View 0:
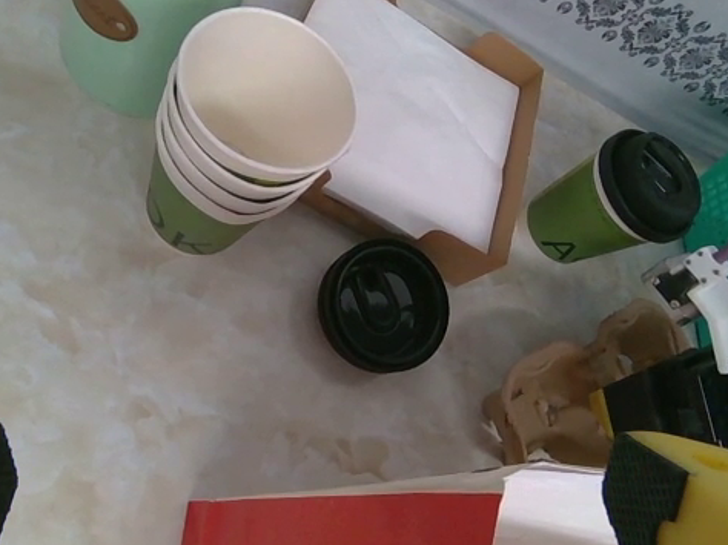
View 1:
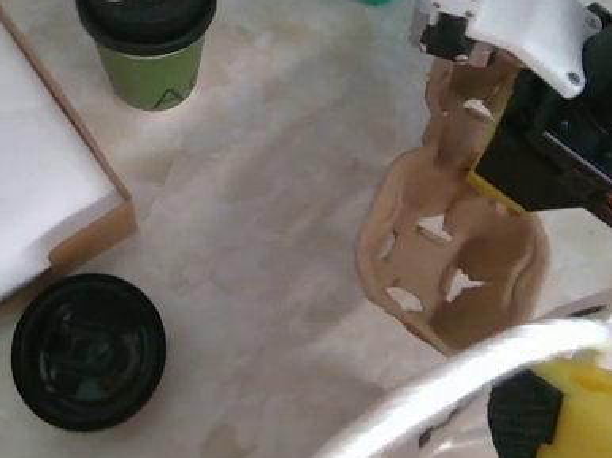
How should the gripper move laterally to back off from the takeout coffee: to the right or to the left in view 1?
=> Right.
